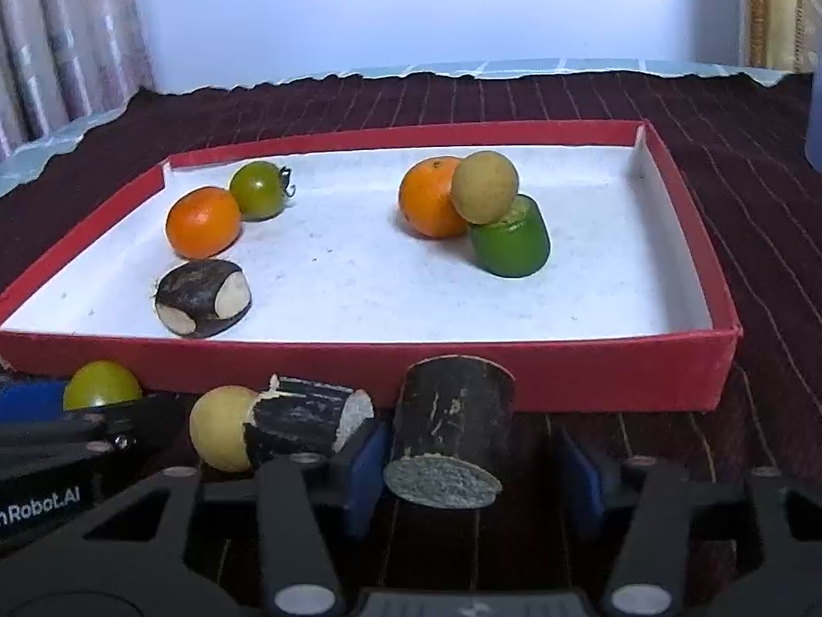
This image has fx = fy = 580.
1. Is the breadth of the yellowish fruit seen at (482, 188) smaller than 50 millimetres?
Yep.
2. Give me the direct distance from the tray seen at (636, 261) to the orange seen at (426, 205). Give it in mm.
99 millimetres.
